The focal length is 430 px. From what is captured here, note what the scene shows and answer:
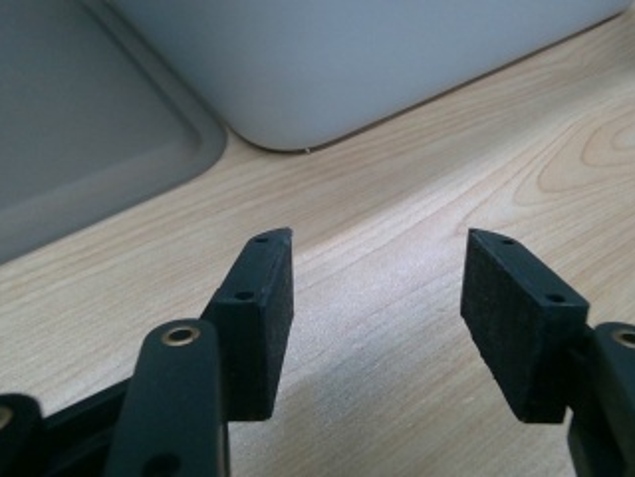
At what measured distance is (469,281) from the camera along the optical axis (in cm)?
9.7

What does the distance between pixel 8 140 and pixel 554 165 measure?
22.7cm

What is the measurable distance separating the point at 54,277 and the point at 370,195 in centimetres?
11.1

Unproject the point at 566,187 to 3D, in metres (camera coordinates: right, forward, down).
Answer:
(0.102, 0.170, -0.021)

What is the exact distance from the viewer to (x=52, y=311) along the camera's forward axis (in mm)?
134

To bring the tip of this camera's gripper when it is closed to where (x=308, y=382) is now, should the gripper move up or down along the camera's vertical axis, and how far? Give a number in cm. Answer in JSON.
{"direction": "down", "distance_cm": 3.3}

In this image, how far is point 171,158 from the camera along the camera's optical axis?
0.578ft

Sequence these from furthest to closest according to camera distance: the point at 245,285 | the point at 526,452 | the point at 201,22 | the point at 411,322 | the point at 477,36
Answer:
the point at 477,36 → the point at 201,22 → the point at 411,322 → the point at 526,452 → the point at 245,285

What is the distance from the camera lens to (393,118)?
19.8cm

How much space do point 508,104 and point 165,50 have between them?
166 millimetres

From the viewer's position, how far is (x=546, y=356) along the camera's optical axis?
6.9 cm

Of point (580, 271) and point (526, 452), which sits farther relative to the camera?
point (580, 271)

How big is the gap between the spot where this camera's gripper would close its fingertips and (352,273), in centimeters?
3.1

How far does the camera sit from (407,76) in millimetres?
182

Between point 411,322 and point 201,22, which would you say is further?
point 201,22

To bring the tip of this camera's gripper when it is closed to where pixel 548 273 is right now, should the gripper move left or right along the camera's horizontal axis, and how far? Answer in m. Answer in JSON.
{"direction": "right", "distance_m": 0.028}

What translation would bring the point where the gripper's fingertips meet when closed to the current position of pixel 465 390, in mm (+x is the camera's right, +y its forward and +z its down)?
(27, 6, 35)

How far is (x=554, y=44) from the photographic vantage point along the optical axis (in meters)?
0.25

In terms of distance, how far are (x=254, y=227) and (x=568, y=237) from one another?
11.5cm

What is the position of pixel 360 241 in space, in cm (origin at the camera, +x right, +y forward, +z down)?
(1.5, 15.2, 0.1)

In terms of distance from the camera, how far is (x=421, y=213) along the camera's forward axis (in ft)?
0.53

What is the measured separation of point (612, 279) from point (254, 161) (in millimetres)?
139

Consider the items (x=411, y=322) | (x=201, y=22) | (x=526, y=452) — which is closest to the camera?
(x=526, y=452)

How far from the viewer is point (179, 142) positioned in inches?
7.17

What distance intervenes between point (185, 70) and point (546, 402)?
0.19 meters

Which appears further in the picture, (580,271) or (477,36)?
(477,36)

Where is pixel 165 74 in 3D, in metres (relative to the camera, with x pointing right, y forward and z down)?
(-0.074, 0.214, -0.080)
